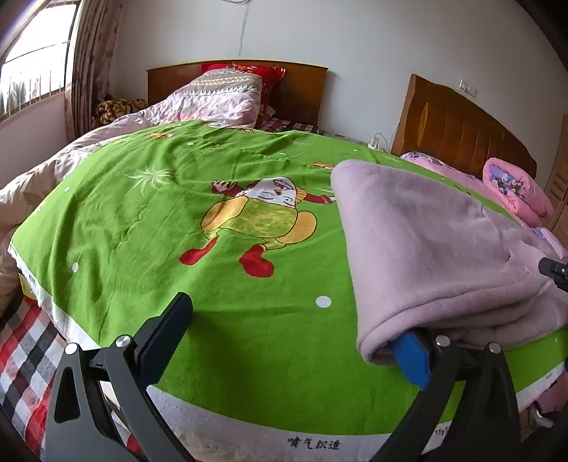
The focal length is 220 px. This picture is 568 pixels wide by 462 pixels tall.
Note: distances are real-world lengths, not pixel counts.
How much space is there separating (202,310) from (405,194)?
18.8cm

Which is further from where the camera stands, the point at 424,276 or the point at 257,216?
the point at 257,216

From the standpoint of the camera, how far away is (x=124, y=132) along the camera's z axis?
81.4 centimetres

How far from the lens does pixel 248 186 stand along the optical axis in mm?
239

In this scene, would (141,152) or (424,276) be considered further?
(141,152)

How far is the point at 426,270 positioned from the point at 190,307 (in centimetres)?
13.3

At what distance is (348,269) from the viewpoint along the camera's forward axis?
0.538ft

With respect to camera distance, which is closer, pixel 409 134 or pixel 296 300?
pixel 296 300

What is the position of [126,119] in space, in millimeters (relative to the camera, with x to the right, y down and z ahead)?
(-886, -647, 872)

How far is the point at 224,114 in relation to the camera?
952 mm

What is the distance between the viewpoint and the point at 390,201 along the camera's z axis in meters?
0.158

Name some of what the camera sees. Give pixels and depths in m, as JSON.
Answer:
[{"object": "green blanket", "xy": [198, 249], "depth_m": 0.163}]

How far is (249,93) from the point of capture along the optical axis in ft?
3.295

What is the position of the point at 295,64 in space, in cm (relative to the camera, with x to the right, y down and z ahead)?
(8.8, -120.6, 121.5)

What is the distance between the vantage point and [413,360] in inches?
2.50

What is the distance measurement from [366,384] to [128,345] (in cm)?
12.0

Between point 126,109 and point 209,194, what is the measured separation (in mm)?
1872

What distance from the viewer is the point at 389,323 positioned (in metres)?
0.082
